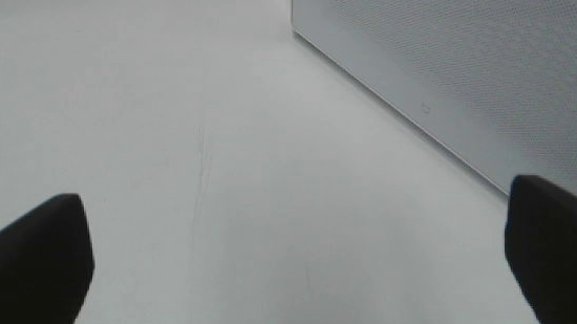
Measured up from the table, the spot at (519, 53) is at 141 mm.
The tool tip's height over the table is 263 mm.
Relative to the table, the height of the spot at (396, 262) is 0 mm.
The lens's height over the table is 374 mm.
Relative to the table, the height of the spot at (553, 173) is 67 mm.
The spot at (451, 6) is 145 mm above the table.
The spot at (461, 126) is 47 mm above the table.
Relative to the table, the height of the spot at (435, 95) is 59 mm.
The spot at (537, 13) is 174 mm above the table.
